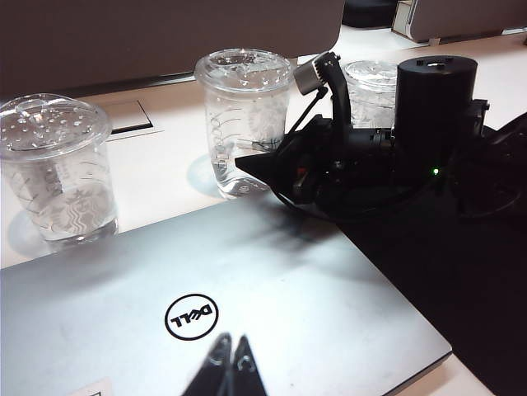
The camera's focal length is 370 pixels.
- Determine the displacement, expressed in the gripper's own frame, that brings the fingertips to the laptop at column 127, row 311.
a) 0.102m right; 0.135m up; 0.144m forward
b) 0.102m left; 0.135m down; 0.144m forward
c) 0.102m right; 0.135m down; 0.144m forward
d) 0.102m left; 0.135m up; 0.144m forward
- b
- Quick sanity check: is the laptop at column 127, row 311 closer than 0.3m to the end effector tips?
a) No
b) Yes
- b
